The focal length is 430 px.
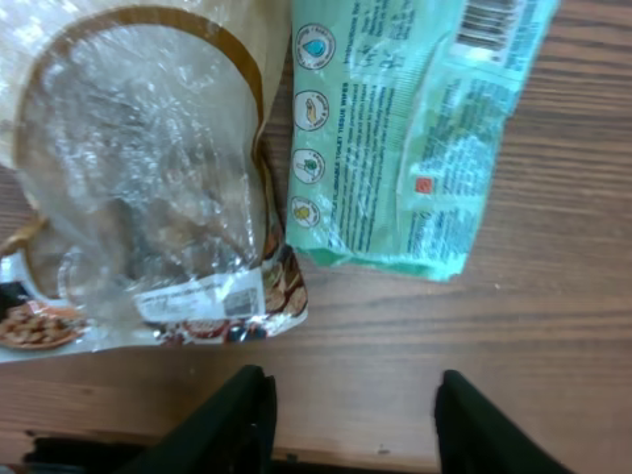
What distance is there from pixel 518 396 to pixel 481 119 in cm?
19.8

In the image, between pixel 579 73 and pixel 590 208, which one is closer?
pixel 579 73

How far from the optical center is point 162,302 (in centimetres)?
17.7

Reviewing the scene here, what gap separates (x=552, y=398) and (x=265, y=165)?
22.2cm

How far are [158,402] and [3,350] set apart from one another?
0.141 meters

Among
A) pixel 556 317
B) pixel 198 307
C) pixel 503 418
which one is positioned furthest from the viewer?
pixel 556 317

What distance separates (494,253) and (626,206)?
56 mm

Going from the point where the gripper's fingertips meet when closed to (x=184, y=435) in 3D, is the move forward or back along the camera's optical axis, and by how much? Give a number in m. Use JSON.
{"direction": "back", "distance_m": 0.030}

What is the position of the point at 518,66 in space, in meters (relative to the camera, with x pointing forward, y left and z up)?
(0.120, -0.059, 0.050)

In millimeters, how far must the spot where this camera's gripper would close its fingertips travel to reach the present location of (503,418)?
36

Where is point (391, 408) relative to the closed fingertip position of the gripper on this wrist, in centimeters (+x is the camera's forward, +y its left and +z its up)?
(18.6, -4.4, -8.1)

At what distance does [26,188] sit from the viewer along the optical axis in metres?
0.147

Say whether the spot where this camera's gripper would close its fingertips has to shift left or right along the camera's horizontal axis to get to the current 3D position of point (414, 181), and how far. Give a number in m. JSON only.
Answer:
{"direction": "right", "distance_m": 0.027}

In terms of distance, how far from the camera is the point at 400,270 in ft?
0.552

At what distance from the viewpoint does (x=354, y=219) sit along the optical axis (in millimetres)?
156

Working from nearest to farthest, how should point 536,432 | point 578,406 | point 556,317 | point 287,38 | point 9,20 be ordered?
point 9,20 < point 287,38 < point 556,317 < point 578,406 < point 536,432

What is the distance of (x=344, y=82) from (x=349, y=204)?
0.042 meters

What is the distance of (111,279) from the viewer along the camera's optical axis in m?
0.168

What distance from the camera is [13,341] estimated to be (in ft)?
0.647

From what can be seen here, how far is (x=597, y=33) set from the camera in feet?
0.429

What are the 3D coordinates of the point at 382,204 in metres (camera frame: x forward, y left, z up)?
(0.152, -0.024, 0.012)

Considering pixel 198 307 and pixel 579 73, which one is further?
pixel 198 307

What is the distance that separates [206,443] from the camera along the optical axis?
6.3cm

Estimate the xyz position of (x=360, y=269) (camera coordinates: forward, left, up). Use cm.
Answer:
(20.9, -2.2, -1.6)

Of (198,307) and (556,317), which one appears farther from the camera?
(556,317)

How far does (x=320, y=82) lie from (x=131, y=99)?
6.1cm

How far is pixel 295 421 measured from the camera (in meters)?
0.308
